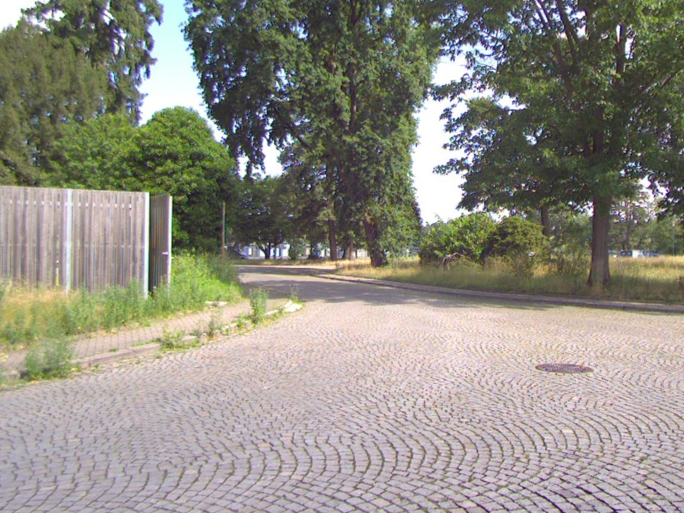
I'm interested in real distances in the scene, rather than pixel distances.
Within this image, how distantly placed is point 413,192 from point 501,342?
3732 centimetres

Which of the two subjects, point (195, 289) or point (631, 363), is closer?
point (631, 363)

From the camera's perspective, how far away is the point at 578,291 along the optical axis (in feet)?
68.1

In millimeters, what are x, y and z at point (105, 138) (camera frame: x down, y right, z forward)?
(-4729, -9748, 26622)

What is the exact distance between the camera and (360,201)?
39.1 m

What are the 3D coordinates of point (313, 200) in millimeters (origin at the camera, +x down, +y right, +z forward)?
(-5572, -2820, 65437)

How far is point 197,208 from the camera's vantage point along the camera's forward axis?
2490 centimetres

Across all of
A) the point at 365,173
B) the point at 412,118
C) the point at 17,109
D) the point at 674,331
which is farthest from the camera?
the point at 412,118

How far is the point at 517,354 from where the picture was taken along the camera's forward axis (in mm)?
9081

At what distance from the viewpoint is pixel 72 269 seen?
14.3m

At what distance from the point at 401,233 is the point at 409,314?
1103 inches

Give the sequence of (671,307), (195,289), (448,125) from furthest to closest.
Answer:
(448,125) → (671,307) → (195,289)

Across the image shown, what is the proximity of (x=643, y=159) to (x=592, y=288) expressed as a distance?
4480 mm

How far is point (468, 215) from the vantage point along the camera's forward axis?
3649 centimetres

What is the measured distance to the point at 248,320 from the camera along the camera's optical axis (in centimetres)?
1406

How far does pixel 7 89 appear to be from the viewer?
29063mm

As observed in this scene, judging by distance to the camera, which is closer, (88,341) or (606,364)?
(606,364)

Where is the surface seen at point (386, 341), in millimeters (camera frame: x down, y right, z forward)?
(1418, 792, 10753)

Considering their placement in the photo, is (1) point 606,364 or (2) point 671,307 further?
(2) point 671,307

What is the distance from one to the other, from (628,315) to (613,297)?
5.09 m

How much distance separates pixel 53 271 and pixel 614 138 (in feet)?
54.5

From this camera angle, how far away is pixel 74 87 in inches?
1207

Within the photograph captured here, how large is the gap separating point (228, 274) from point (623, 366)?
15.1 metres
